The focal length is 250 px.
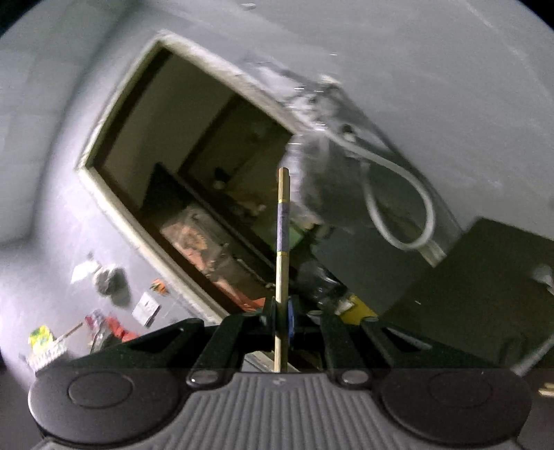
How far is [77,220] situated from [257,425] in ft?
4.535

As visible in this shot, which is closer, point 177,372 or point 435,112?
point 177,372

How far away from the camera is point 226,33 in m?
0.611

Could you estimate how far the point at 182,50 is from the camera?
0.715 m

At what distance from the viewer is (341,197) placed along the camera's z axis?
592 millimetres

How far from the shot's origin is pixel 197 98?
6.033ft

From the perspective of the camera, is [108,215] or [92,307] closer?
[108,215]

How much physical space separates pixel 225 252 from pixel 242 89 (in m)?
1.181

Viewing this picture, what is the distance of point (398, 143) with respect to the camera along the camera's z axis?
545 millimetres

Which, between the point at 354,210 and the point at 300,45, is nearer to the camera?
the point at 300,45

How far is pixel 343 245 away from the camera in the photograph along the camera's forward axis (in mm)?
1125

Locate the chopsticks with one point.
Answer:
(282,277)

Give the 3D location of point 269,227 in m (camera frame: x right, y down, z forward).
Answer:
(-0.081, -0.107, 2.140)

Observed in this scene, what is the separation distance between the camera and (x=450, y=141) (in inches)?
12.57

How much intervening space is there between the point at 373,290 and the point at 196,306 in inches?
31.87

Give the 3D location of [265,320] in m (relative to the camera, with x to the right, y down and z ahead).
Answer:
(-0.006, 0.032, 0.100)

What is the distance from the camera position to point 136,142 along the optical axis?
1643 mm

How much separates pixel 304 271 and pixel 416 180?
4.647 feet
